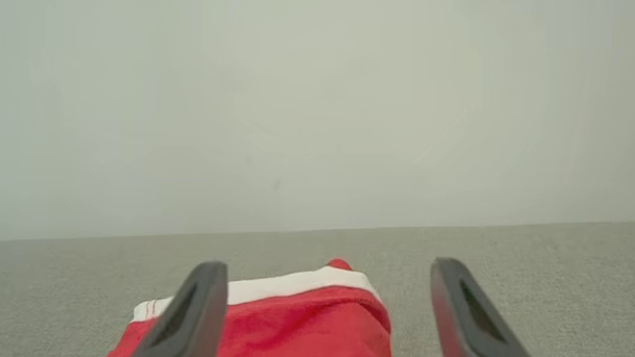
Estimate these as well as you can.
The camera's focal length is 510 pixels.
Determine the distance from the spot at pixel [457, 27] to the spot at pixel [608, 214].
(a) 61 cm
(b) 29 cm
(b) 29 cm
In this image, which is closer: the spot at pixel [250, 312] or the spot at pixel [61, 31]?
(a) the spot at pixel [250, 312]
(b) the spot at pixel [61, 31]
(a) the spot at pixel [250, 312]
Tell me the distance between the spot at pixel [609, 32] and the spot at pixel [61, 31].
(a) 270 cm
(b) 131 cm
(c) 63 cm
(c) 63 cm
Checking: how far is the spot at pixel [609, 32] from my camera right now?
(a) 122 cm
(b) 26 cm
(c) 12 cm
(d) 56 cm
(d) 56 cm
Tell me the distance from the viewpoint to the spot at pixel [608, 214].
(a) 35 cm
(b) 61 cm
(b) 61 cm
